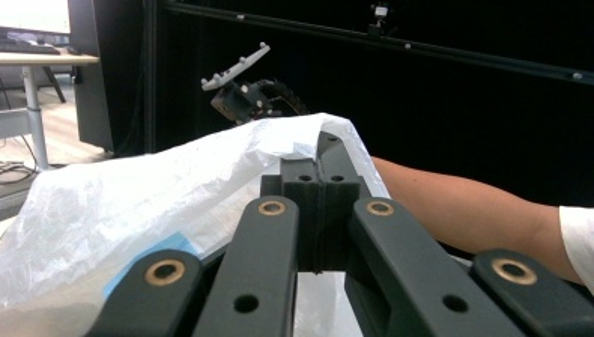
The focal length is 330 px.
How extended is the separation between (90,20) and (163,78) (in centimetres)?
47.8

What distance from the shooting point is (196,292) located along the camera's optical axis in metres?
0.056

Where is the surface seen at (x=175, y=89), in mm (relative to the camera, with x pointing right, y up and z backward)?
(-627, 406, -1659)

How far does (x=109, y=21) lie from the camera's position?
157.1 centimetres

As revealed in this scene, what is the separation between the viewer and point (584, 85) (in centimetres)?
103.1

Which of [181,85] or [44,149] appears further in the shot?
[44,149]

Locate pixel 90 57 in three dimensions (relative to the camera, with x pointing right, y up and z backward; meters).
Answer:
(-1.060, 0.569, -1.638)

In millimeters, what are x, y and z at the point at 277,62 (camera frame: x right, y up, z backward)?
(-85, 454, -1396)

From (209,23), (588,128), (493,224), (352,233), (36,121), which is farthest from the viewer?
(36,121)

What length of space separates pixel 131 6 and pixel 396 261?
192.3cm

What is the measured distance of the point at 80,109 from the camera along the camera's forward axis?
204.6 centimetres

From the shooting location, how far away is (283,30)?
1.337m

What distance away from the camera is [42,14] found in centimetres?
163.1

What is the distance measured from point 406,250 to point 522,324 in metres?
0.021

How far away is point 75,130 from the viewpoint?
103.37 inches

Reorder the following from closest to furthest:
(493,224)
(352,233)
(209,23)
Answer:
(352,233) → (493,224) → (209,23)

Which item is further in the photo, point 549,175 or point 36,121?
point 36,121

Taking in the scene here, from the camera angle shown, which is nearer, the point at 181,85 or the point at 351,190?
the point at 351,190

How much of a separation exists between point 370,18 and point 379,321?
1319mm

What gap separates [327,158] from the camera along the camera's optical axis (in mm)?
105

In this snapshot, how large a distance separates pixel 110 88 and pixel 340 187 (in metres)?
1.996

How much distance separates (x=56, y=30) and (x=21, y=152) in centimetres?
90.7

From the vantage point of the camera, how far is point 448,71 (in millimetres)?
1155
